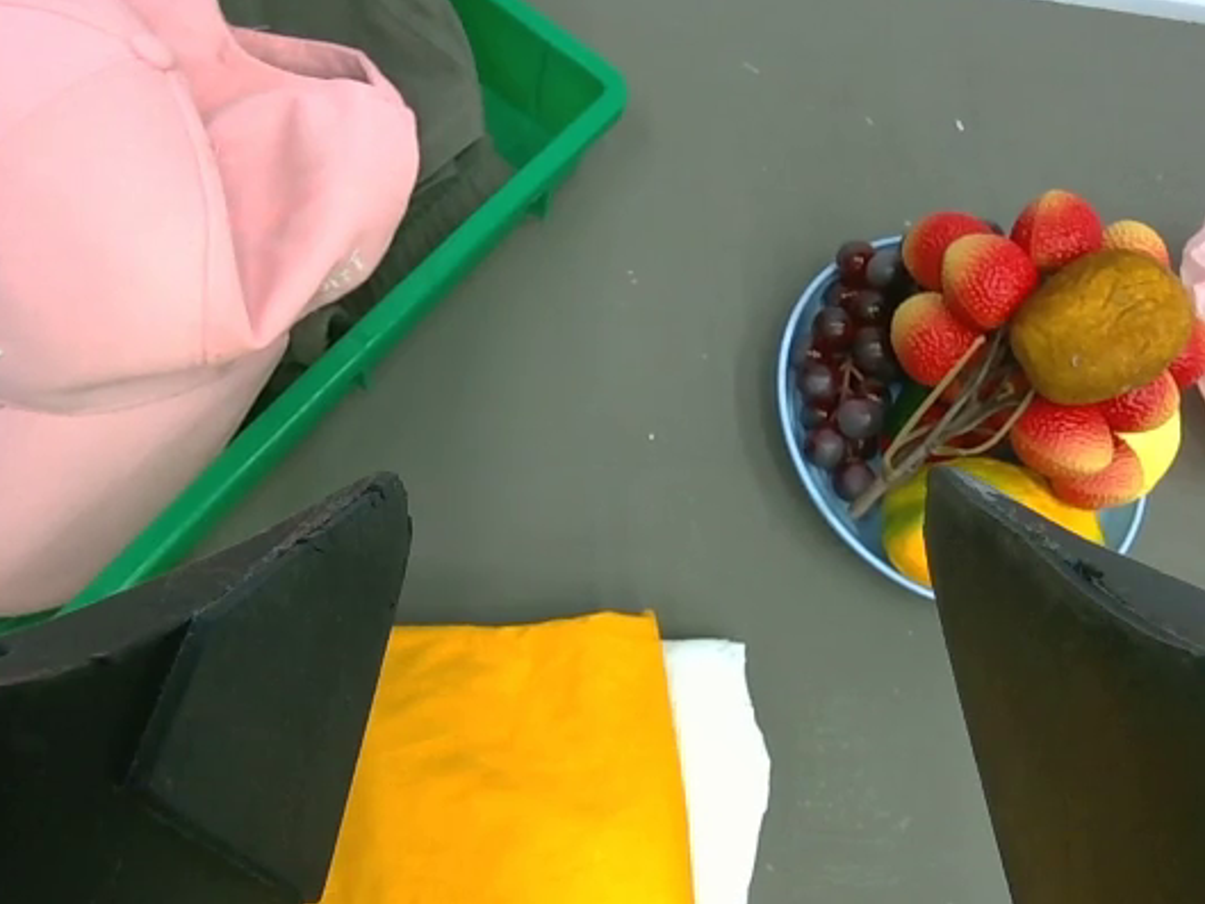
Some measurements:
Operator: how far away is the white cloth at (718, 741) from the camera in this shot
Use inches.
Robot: Looks like 13.7 in.
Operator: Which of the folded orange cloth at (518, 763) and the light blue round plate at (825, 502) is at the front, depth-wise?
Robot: The folded orange cloth, I think.
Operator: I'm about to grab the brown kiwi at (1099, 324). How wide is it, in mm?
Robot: Something like 66 mm.
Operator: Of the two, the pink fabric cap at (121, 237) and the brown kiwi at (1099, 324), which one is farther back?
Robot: Looks like the brown kiwi.
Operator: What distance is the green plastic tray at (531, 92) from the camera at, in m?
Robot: About 0.460 m from the camera.
